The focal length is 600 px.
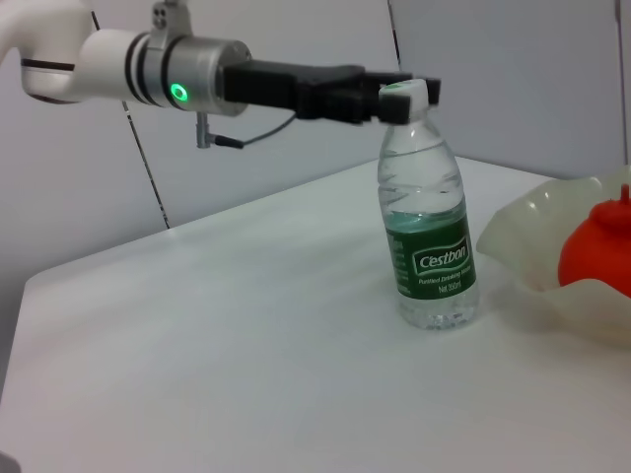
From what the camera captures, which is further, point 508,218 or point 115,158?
point 115,158

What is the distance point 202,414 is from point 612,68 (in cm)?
47.5

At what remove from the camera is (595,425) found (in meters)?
0.32

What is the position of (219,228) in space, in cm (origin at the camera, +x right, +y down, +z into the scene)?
(-13.9, -1.3, 80.8)

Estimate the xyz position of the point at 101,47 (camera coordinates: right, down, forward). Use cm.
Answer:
(-16.3, -14.0, 44.4)

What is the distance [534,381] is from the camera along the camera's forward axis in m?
0.37

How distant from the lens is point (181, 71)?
42.3 cm

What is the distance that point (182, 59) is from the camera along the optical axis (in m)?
0.42

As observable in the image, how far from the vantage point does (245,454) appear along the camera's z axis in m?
0.37

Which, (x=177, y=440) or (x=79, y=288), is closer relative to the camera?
(x=177, y=440)

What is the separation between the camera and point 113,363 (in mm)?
518

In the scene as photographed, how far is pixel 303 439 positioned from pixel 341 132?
2.016 ft

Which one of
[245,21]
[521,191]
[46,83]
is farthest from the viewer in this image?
[245,21]

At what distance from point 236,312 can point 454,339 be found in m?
0.21

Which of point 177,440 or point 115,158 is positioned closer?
point 177,440

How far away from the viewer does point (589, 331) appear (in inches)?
15.73

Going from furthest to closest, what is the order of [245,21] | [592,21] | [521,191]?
[245,21] > [521,191] > [592,21]

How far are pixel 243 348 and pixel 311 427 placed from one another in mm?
130

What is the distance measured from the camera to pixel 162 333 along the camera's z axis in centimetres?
55.1

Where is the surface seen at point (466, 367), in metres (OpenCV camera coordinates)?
(0.095, 0.085, 0.395)

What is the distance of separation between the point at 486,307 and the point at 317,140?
506 mm

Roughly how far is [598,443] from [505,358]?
0.300 ft

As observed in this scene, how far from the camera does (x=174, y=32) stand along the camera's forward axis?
0.43m
